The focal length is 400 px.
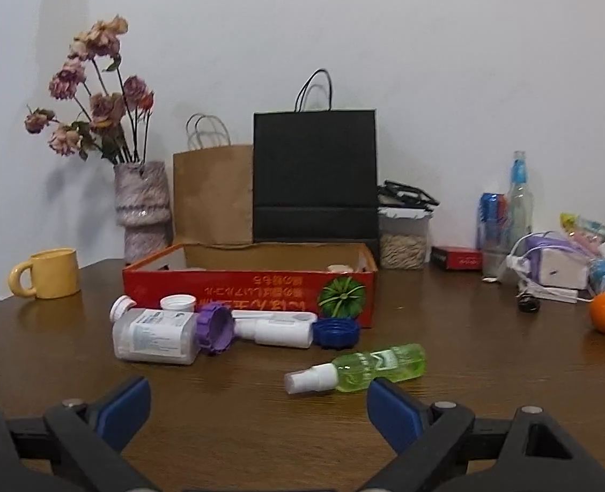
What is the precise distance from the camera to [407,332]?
46.9 centimetres

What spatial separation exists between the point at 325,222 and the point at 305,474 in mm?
611

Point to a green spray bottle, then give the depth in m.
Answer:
[359,367], 0.325 m

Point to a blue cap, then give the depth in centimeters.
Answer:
(336,332), 41.8 centimeters

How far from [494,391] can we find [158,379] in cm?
31.5

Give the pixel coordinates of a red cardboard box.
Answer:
[249, 287]

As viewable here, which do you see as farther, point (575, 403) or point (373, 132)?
point (373, 132)

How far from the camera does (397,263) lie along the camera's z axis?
810mm

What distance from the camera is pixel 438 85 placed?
32.81 inches

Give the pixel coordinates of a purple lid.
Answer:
(214, 328)

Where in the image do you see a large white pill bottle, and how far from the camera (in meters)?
(155,335), 0.366 meters

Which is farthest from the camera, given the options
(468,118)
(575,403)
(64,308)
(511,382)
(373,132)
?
(468,118)

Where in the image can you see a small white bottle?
(273, 330)

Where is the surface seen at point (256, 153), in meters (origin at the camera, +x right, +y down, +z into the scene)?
(-0.093, -0.193, 0.809)

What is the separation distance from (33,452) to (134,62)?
1.066 meters

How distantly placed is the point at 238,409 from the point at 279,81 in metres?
0.773

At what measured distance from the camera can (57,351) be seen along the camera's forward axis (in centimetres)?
39.3

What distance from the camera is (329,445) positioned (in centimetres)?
25.6

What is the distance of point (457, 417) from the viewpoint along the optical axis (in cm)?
8.5

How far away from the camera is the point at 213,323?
1.311 feet

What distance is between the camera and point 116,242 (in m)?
0.998

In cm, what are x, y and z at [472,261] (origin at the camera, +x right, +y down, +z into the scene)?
(35.7, 2.6, 78.5)

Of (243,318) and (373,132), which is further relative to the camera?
(373,132)
